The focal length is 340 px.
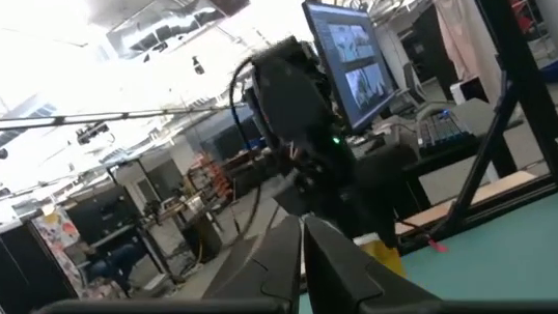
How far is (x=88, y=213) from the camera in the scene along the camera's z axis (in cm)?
392.2

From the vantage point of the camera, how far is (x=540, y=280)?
1.543 ft

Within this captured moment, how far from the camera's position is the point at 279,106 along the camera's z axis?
33.5cm

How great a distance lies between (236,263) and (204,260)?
928mm

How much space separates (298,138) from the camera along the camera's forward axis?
0.338 m

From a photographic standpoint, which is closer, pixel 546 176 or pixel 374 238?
pixel 374 238

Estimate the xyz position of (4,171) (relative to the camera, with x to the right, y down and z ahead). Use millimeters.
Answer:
(-3398, 179, 4039)

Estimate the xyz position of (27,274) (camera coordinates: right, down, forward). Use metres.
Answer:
(-2.837, 1.321, 3.632)

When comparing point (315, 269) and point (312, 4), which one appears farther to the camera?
point (312, 4)

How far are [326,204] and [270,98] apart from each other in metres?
0.125

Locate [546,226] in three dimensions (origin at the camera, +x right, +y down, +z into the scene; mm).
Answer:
(452, 118, 567)

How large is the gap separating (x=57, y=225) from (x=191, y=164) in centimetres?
192.1

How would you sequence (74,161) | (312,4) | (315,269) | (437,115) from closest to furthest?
1. (315,269)
2. (312,4)
3. (437,115)
4. (74,161)

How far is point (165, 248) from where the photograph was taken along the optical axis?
4.344 m

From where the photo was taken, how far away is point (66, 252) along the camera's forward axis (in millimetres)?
3736

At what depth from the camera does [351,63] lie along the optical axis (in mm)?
1149

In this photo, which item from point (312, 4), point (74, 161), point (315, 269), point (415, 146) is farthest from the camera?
point (74, 161)

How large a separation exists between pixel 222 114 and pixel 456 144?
14.762ft

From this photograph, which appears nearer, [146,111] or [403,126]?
[403,126]

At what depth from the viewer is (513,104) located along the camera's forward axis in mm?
626

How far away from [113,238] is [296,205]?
427.1cm

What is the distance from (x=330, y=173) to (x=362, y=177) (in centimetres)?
3.2

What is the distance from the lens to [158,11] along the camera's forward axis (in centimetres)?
374.2
